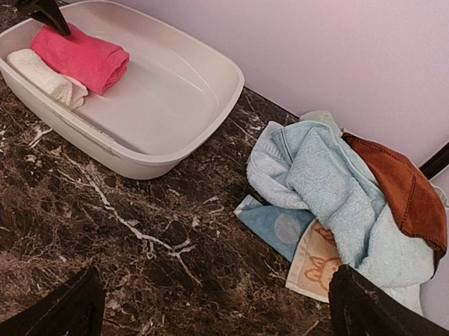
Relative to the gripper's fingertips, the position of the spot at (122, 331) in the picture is lower.
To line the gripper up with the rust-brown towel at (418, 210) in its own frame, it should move 27.2 cm right and 10.9 cm down.
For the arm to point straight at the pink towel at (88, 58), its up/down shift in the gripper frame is 5.7 cm up.
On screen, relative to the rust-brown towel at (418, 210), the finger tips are lower.
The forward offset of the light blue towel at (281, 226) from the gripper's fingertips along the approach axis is 19.6 cm.
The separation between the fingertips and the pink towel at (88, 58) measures 35.4 cm.
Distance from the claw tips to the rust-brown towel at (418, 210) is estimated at 33.3 cm.
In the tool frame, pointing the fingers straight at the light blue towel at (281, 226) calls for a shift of 8.5 cm right and 14.9 cm down.
